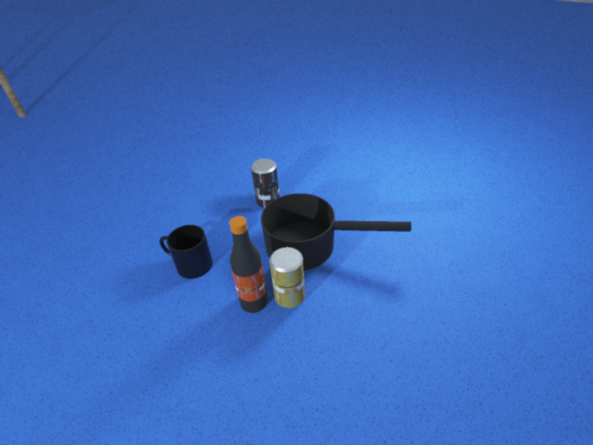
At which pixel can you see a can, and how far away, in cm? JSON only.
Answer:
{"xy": [264, 181], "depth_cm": 105.8}

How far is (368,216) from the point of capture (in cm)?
107.5

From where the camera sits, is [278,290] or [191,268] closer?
[278,290]

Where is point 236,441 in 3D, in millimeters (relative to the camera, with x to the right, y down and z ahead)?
(-98, 361, 683)

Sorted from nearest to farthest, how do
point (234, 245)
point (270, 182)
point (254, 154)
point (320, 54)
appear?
point (234, 245) → point (270, 182) → point (254, 154) → point (320, 54)

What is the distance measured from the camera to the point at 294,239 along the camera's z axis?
1022 millimetres

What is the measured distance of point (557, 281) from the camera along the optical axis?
0.888 meters

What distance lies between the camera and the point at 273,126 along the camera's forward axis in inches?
57.30

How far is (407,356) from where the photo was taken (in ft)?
2.555

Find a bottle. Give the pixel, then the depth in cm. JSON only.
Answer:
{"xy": [247, 268], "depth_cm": 78.0}

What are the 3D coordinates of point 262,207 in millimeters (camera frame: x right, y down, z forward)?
(-93, -41, 1120)

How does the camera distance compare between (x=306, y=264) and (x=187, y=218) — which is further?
(x=187, y=218)

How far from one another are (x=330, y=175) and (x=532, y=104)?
0.827 m

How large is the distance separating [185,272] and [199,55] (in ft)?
4.683

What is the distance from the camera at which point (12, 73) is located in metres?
1.974

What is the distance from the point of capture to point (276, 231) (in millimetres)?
1049

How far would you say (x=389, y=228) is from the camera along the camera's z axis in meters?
0.880

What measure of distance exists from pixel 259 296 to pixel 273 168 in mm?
355

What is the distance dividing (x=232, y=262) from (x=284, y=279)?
0.107 m
